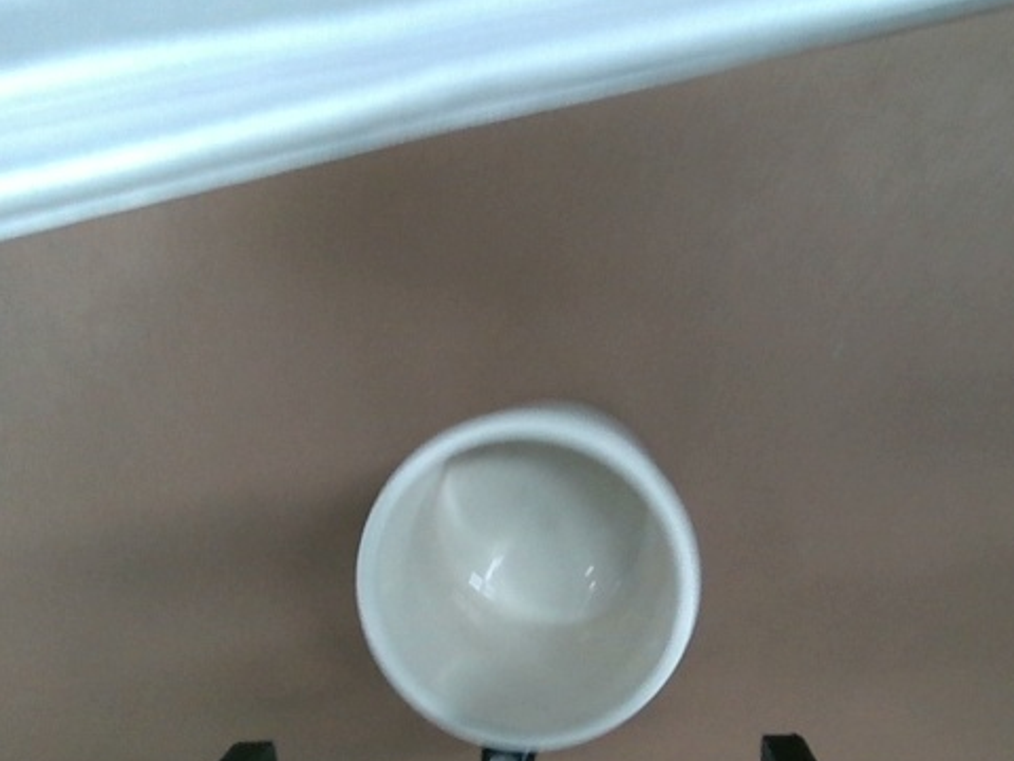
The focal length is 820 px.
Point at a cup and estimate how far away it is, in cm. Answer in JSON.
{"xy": [527, 559], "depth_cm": 30.1}
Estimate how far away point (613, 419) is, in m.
0.299
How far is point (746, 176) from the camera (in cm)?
28.5
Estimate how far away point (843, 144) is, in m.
0.282
